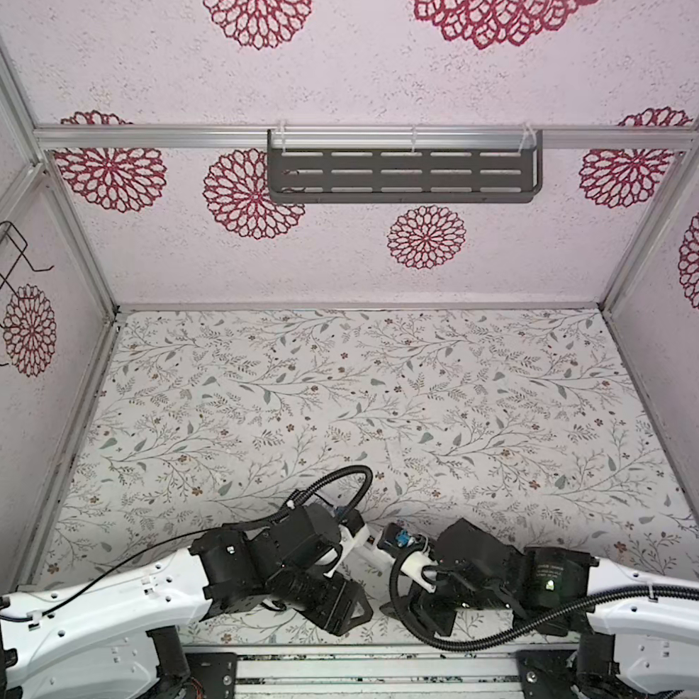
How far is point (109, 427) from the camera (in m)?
1.030
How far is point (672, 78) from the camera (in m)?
0.888
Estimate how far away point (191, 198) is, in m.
1.059
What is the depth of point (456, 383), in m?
1.103
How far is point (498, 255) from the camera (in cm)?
118.6
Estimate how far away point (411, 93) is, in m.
0.906
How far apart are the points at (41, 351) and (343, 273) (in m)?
0.646
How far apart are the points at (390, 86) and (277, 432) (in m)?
0.652
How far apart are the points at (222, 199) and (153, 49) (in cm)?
28.7
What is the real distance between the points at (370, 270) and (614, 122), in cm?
55.0
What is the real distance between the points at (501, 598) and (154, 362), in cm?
83.8
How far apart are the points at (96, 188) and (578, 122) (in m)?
0.918
